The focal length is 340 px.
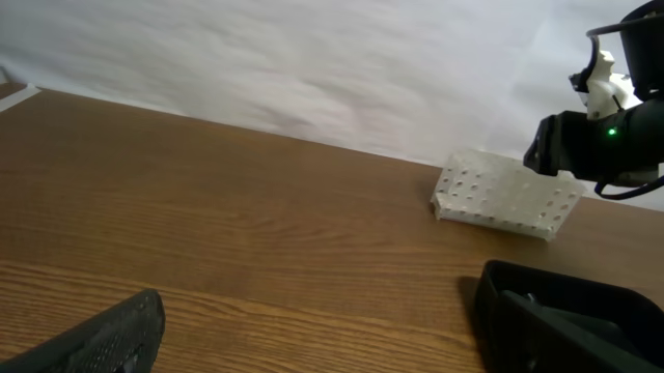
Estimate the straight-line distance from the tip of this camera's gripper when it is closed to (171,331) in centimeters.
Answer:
22.2

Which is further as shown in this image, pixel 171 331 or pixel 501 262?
pixel 501 262

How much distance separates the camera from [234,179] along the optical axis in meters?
0.473

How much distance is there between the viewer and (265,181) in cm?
48.3

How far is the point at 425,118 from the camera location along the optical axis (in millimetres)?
606

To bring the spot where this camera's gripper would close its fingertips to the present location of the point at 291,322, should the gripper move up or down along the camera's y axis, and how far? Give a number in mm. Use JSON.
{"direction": "down", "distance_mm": 83}

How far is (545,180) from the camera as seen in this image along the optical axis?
0.447m

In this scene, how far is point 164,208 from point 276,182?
15.5 cm

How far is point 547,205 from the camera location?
464 mm

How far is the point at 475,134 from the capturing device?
2.020 ft

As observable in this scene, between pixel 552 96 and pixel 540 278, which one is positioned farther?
pixel 552 96

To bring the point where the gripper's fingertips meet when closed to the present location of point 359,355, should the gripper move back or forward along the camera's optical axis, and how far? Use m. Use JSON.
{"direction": "forward", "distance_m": 0.181}

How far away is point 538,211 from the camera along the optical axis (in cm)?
47.0

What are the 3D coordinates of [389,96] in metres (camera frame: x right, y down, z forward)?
(0.114, -0.159, 0.589)

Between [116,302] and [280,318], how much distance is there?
0.136 m

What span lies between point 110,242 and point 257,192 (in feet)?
0.600

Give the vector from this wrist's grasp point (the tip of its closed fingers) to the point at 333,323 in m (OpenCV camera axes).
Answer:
(0.008, 0.086, 0.204)

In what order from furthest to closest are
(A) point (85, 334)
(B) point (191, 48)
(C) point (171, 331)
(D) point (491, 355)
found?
(B) point (191, 48), (D) point (491, 355), (C) point (171, 331), (A) point (85, 334)

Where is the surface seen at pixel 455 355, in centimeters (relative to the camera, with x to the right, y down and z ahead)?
(11.6, 14.9, 29.5)

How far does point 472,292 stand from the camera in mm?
370

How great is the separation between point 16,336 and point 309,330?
21.5 centimetres

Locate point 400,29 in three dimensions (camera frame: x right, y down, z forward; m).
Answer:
(0.122, -0.252, 0.534)

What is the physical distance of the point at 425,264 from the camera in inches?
15.56

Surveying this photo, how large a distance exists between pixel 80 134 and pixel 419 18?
548 mm

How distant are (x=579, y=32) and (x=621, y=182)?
13.31 inches

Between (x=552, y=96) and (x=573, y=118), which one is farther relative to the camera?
(x=552, y=96)

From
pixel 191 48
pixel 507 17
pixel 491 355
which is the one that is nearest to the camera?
pixel 491 355
